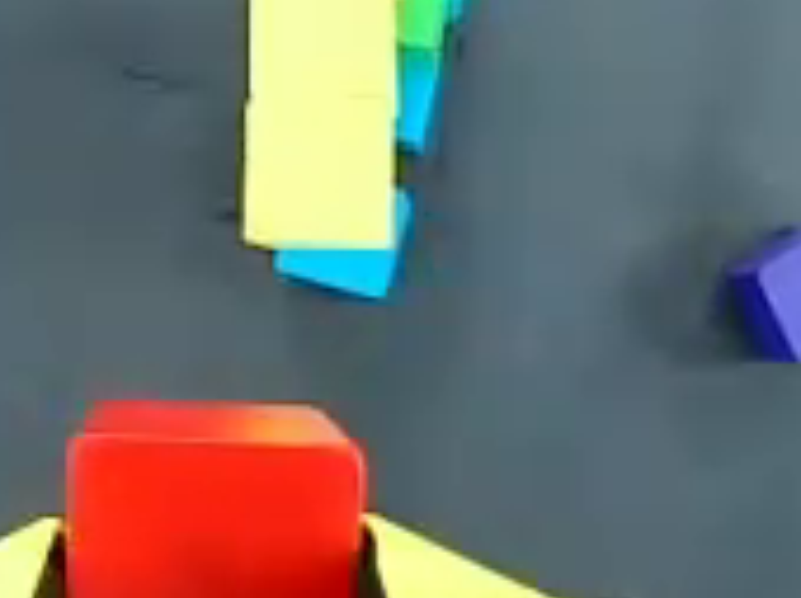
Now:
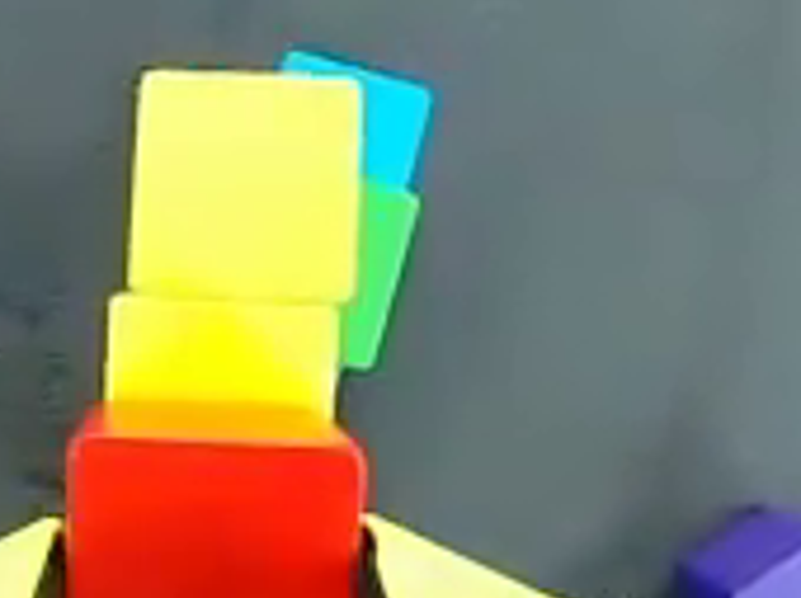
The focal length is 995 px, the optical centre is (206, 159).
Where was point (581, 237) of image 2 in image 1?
[618, 22]
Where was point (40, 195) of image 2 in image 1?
[219, 21]
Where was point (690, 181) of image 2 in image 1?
out of view
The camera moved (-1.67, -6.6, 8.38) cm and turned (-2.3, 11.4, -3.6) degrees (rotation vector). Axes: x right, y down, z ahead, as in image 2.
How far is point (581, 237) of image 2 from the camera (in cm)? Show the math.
Match in image 1: (618, 22)
Lens distortion: too large to triangulate
Estimated depth ≈ 22.0 cm
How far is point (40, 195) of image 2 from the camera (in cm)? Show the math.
Match in image 1: (219, 21)
Lens distortion: small
With the camera's turn undone = (219, 21) rotated by (2.3, -11.4, 3.6) degrees = (29, -28)
Disparity in y = -28 − 195 = -223 px
Pixels from centre = -28 − 159 = -187 px
Depth = (focal length × move down − pixels from centre × move ahead) / disparity = (995 × (-6.6) − (-187) × 8.38) / (-223) = (-6567 − (-1567.06)) / (-223) = -4999.94 / (-223) = 22.4 cm
